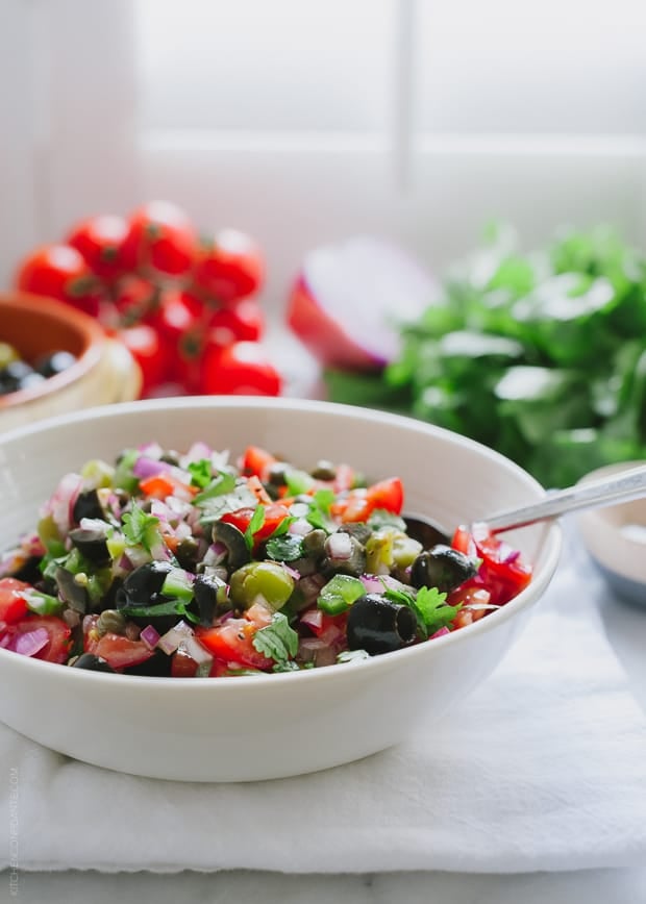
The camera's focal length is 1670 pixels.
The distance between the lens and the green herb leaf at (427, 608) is 495 millimeters.
